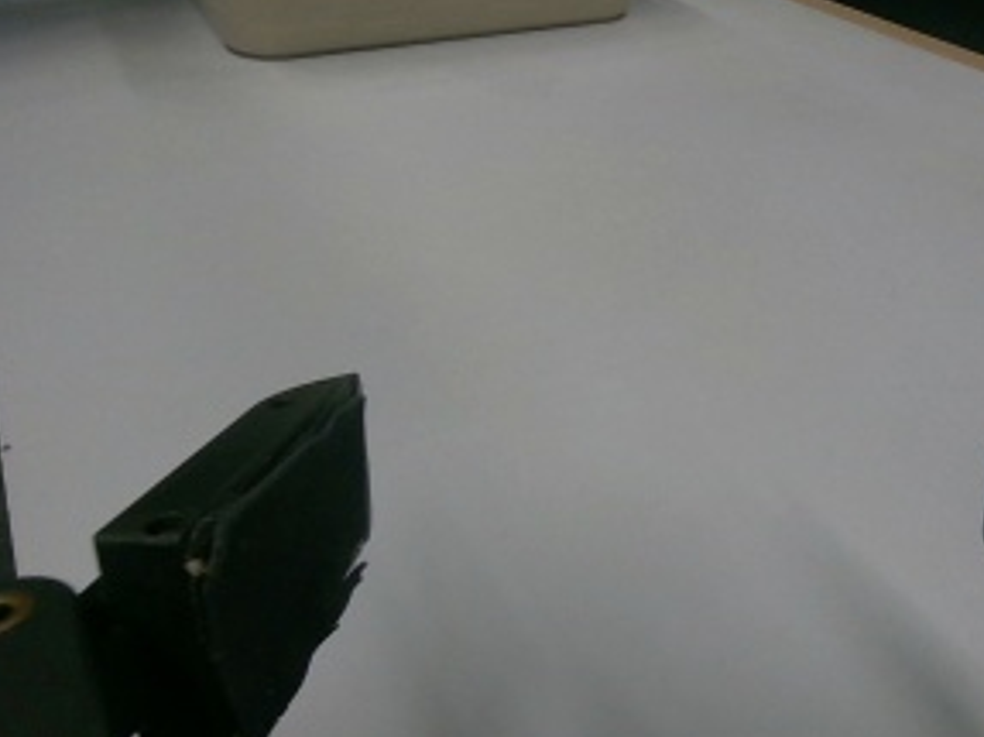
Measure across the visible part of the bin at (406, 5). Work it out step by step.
Real span ≈ 23.7 cm
Opposite edges: (204, 10), (625, 10)
Span in the image = 625 − 204 = 421 px
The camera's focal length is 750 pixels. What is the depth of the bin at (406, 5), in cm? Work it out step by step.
Distance = focal length × real span / span in the image = 750 × 23.7 / 421 = 42.2 cm
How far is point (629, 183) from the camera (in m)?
0.309
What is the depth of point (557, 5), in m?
0.439
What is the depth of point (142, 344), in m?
0.218
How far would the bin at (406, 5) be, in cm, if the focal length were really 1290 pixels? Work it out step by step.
Distance = focal length × real span / span in the image = 1290 × 23.7 / 421 = 72.6 cm
